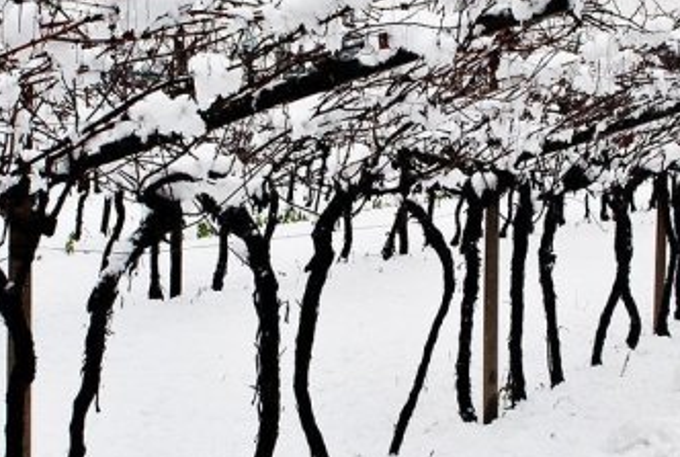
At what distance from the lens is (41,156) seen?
4276mm

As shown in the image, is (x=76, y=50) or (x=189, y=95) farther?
(x=189, y=95)

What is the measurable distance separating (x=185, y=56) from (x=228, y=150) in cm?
256

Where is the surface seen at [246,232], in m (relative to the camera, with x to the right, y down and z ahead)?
(-0.61, 0.02, 6.15)

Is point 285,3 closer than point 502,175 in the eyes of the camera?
Yes

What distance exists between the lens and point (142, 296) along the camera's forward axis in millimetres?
15819

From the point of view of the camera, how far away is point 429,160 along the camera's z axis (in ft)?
27.3

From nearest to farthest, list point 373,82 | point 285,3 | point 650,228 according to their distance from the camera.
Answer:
point 285,3 < point 373,82 < point 650,228

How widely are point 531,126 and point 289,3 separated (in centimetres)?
578

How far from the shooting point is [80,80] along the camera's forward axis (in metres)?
4.83

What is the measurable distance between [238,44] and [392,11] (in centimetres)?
84

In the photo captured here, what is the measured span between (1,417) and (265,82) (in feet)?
21.7

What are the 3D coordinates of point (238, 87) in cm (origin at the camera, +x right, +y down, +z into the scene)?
(-47, -65, 433)

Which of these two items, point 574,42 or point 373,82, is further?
point 574,42

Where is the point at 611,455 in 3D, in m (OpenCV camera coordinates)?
(2.17, 1.82, 8.27)

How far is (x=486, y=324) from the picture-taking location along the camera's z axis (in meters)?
9.24

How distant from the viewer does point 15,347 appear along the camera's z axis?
4.55 m

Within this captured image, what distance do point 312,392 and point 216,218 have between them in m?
5.21

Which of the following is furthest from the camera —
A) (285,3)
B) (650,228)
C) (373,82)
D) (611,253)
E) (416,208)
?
(650,228)

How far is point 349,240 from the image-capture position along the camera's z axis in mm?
18997

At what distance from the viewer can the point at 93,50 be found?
422 centimetres

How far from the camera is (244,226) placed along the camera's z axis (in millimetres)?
6170

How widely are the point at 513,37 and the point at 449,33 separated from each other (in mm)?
999
